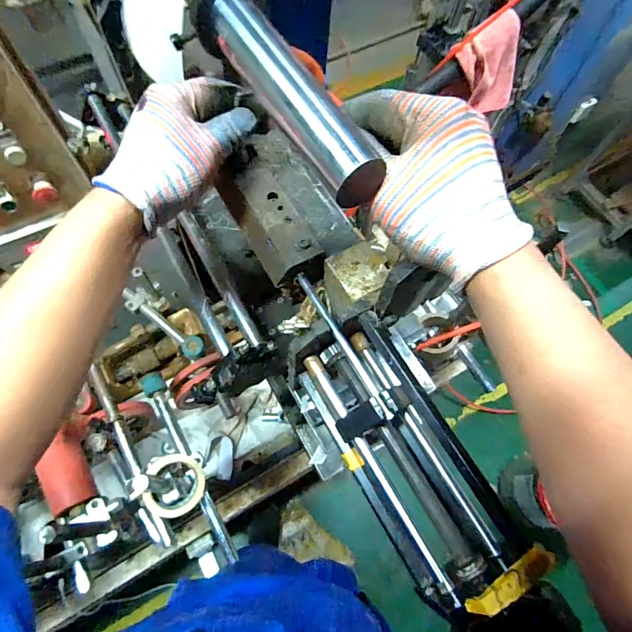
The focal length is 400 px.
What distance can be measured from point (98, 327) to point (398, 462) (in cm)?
27.5

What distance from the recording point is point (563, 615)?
274 mm

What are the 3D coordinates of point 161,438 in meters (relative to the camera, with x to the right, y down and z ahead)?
(-0.415, 0.332, 1.045)

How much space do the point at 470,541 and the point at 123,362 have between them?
0.944 meters

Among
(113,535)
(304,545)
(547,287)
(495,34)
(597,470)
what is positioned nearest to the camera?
(597,470)

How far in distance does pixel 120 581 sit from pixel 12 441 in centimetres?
94.9

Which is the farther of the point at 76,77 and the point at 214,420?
the point at 214,420

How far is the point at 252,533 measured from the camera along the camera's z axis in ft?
4.357

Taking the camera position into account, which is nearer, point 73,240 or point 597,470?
point 597,470

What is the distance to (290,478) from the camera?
108.3cm

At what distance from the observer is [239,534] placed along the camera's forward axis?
1.327 metres

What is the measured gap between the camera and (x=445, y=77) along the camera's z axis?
3.192 ft

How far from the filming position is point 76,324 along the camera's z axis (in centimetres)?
30.0

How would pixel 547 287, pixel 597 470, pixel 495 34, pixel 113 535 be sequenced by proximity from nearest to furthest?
pixel 597 470 < pixel 547 287 < pixel 113 535 < pixel 495 34

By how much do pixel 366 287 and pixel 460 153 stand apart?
149 mm

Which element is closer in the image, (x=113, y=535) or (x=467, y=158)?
(x=467, y=158)

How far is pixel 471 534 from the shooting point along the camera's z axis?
12.44 inches

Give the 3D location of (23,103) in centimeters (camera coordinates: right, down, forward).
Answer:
(-43.7, -31.4, 60.8)

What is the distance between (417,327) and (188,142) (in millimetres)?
358

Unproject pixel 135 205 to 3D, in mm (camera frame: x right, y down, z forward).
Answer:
(-134, -81, 300)

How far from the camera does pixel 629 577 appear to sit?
0.646 feet

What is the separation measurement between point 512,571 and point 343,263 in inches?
10.63

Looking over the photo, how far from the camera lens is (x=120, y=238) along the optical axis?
1.006ft
